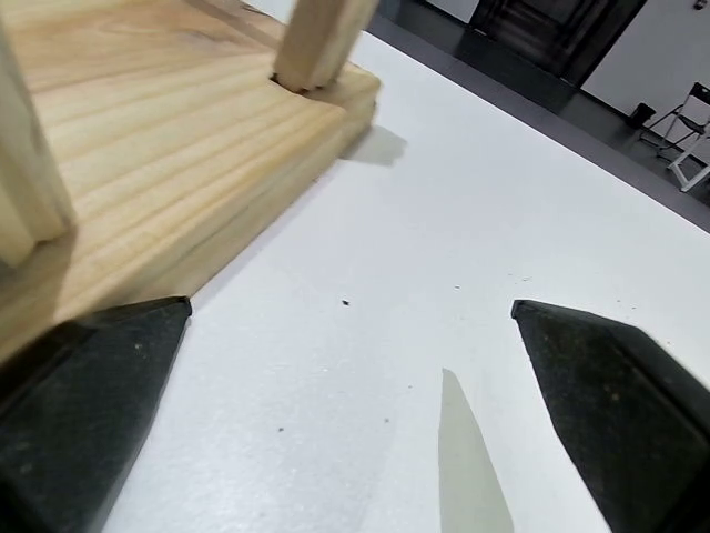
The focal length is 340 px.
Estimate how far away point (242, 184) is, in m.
0.11
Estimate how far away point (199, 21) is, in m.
0.17
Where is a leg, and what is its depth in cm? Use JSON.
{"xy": [316, 39], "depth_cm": 14.3}
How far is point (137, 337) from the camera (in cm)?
6.9
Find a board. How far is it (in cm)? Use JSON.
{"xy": [145, 143], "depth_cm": 10.2}
